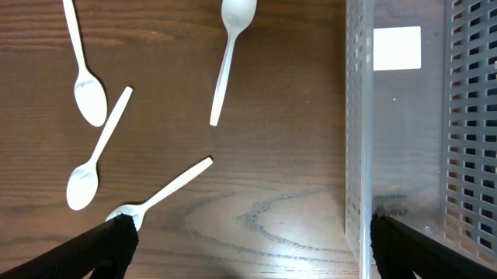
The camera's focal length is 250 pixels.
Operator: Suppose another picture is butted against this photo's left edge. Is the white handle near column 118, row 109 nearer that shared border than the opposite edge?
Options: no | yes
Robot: yes
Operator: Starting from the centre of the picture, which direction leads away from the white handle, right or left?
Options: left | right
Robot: right
